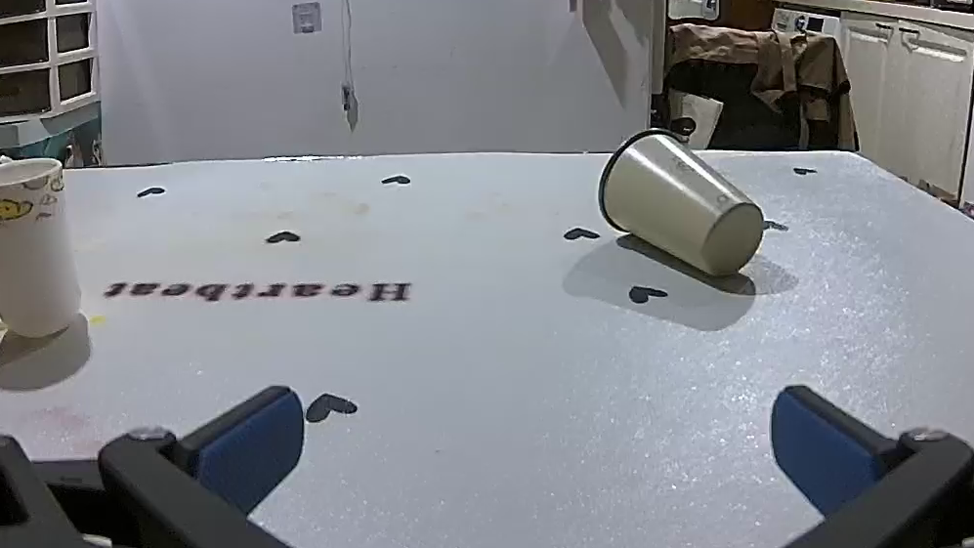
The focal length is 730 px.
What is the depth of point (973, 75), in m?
1.85
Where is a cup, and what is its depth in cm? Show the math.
Location: (660, 192)
Edge pixels: (612, 156), (745, 263)
Size in pixels = sqrt((745 - 612)**2 + (263 - 156)**2) = 171 px
True size ~ 12.4 cm
Distance = focal length * true size / size in pixels = 730 * 12.4 / 171 = 52.9 cm
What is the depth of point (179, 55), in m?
1.31
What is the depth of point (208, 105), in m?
1.35
